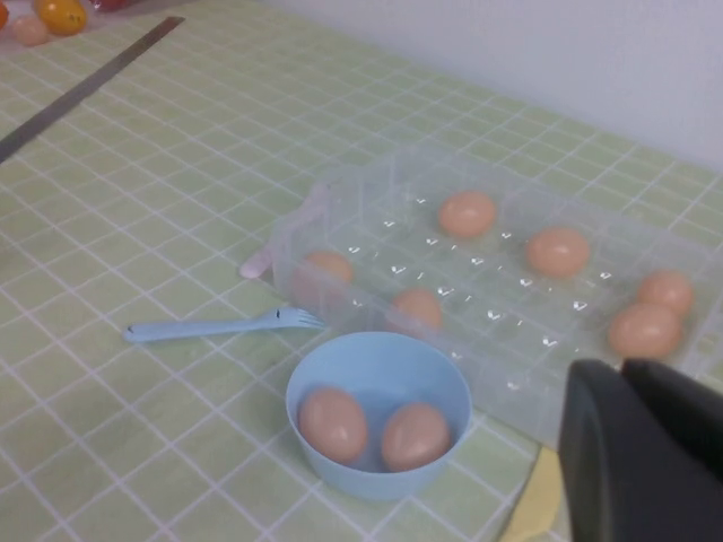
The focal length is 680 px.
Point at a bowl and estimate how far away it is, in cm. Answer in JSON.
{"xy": [390, 372], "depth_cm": 49.8}
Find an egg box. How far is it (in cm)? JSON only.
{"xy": [515, 326], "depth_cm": 55.6}
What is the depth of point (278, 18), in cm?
110.4
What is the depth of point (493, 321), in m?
0.560
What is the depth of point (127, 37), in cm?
104.5
